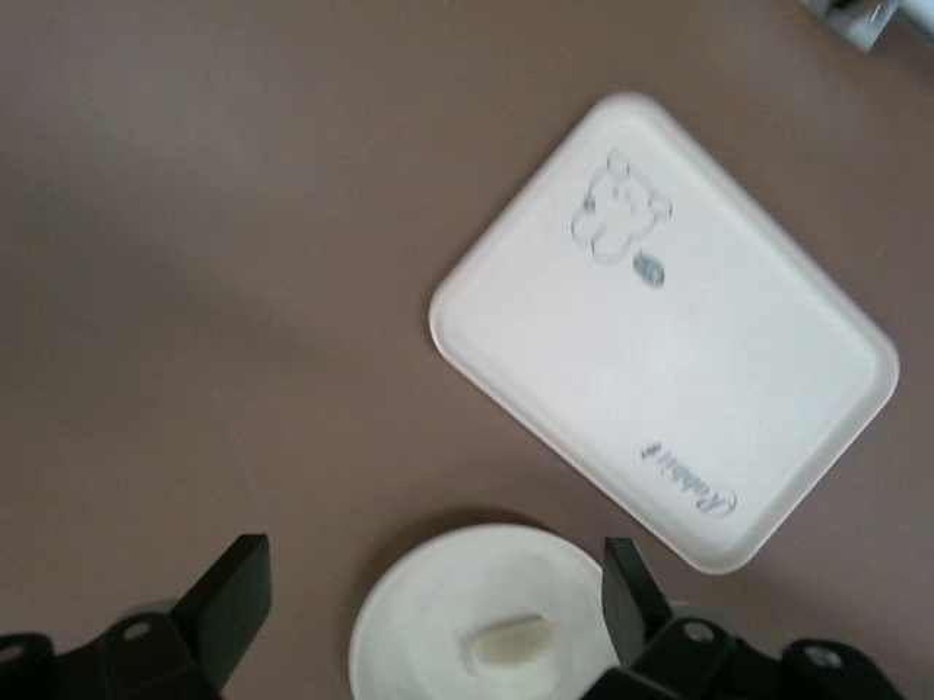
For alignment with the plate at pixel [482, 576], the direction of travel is right.
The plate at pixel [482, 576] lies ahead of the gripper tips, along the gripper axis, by 22.6 cm.
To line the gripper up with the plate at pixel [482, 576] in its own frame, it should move 1.8 cm right and 11.4 cm down.
